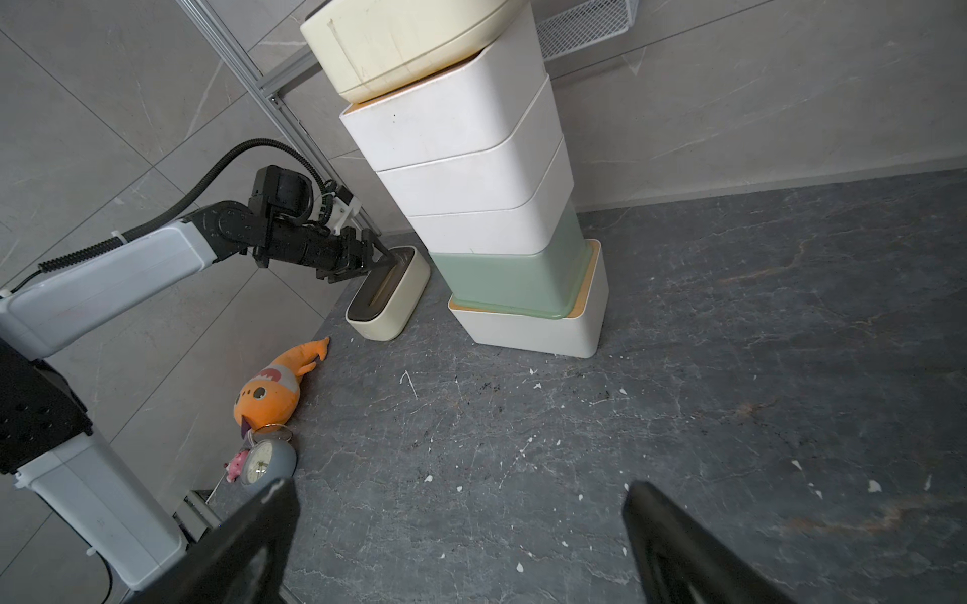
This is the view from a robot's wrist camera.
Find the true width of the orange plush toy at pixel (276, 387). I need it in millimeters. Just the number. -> 91
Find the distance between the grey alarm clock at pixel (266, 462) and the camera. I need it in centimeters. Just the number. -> 57.2
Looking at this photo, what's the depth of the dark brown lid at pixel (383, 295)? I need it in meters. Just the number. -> 0.668
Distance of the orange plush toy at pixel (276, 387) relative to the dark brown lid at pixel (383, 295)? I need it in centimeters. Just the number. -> 25.9
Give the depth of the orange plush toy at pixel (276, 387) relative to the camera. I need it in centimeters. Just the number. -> 65.0
